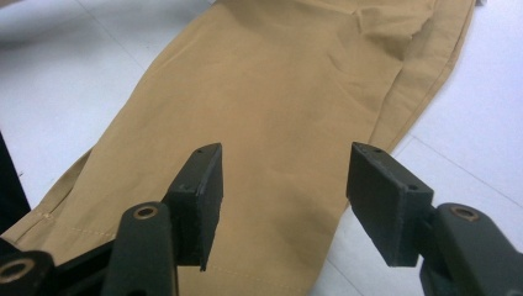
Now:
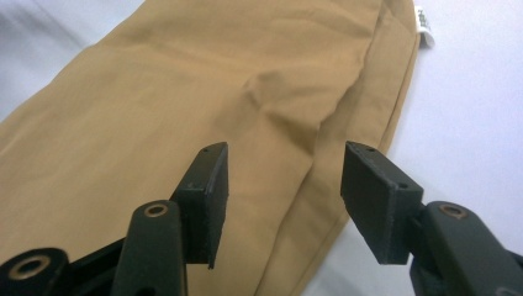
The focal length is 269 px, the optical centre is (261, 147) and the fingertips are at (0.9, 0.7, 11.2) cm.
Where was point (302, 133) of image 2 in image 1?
[398, 43]
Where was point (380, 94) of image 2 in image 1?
[448, 29]
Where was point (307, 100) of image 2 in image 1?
[400, 23]
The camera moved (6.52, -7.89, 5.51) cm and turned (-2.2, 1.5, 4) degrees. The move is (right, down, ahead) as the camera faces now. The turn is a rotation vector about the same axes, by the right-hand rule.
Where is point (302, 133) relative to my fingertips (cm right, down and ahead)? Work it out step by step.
In image 1: (398, 43)
Lens distortion: small
Without the rotation = (398, 43) rotated by (2.2, -1.5, -4) degrees = (383, 23)
Disparity in y = 23 − 133 = -110 px
Pixels from centre = 23 − 147 = -124 px
Depth = (focal length × move down − pixels from centre × move ahead) ÷ disparity = (269 × (-7.89) − (-124) × 5.51) ÷ (-110) = (-2122.41 − (-683.24)) ÷ (-110) = -1439.17 ÷ (-110) = 13.1 cm
Right of the camera = (x − centre x) × depth ÷ focal length = (302 − 261) × 13.1 ÷ 269 = 2.0 cm
Down from the camera = (y − centre y) × depth ÷ focal length = (133 − 147) × 13.1 ÷ 269 = -0.7 cm
Offset = (right, down, depth) − fingertips = (2.0, -0.7, 13.1) − (0.9, 0.7, 11.2) = (1.1, -1.4, 1.9) cm
Between the fingers? no
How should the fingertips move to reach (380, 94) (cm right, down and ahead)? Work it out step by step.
In image 1: (448, 29)
Lens distortion: small
Without the rotation = (448, 29) rotated by (2.2, -1.5, -4) degrees = (432, 6)
Disparity in y = 6 − 94 = -88 px
Pixels from centre = 6 − 147 = -141 px
Depth = (focal length × move down − pixels from centre × move ahead) ÷ disparity = (269 × (-7.89) − (-141) × 5.51) ÷ (-88) = (-2122.41 − (-776.91)) ÷ (-88) = -1345.5 ÷ (-88) = 15.3 cm
Right of the camera = (x − centre x) × depth ÷ focal length = (380 − 261) × 15.3 ÷ 269 = 6.8 cm
Down from the camera = (y − centre y) × depth ÷ focal length = (94 − 147) × 15.3 ÷ 269 = -3.0 cm
Offset = (right, down, depth) − fingertips = (6.8, -3.0, 15.3) − (0.9, 0.7, 11.2) = (5.9, -3.7, 4.1) cm
Between the fingers? no
